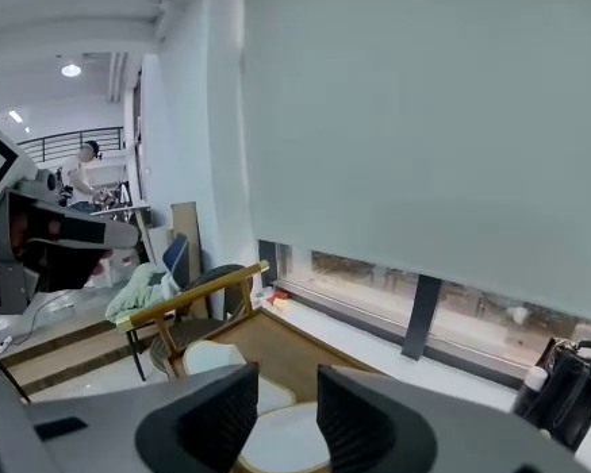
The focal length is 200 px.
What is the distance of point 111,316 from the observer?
0.807 m

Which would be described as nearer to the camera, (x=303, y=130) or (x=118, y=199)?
(x=303, y=130)

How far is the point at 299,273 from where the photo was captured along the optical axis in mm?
1414

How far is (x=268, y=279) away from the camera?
129.5 centimetres

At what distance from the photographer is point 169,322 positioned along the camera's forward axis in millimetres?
960

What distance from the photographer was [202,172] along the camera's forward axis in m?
1.074

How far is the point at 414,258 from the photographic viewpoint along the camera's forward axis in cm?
57.9

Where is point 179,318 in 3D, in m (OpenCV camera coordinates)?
(-0.646, 0.440, 0.970)

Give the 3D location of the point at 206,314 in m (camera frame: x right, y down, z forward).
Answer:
(-0.638, 0.544, 1.305)

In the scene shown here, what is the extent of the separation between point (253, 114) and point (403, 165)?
0.799 meters

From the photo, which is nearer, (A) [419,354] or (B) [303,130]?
(A) [419,354]

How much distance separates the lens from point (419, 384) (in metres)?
0.531

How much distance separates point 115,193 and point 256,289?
199.61 inches

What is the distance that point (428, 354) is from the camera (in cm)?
64.2

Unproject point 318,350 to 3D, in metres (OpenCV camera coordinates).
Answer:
(0.052, 0.245, 0.396)

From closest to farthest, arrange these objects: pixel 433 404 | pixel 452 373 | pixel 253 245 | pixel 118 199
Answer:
pixel 433 404 < pixel 452 373 < pixel 253 245 < pixel 118 199

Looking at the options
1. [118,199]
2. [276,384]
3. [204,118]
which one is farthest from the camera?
[118,199]

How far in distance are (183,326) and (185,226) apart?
781 mm

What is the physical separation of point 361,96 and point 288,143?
361 mm

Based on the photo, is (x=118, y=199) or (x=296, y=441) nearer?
(x=296, y=441)

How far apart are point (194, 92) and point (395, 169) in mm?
1168

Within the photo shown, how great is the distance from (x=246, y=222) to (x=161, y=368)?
0.847 metres

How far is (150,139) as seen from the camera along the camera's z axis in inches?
79.21
